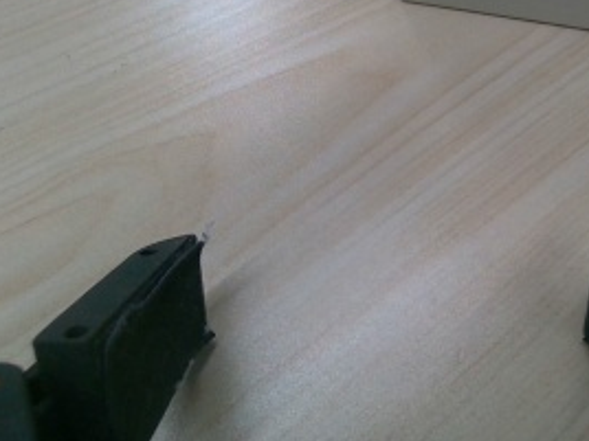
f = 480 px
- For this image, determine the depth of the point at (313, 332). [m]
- From where the picture was taken, the point at (313, 332) is about 0.107m away.
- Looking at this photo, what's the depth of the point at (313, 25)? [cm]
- Seen from the camera, the point at (313, 25) lies at a depth of 15.5cm.
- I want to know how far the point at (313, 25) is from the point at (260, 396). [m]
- The segment joining the point at (313, 25) and the point at (260, 396) has a length of 0.115m.
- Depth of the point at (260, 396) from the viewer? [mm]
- The distance from the camera to the point at (260, 396) is 102mm.
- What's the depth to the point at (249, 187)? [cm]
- The point at (249, 187) appears at a camera distance of 12.7cm.
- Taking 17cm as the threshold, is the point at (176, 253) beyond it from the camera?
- no
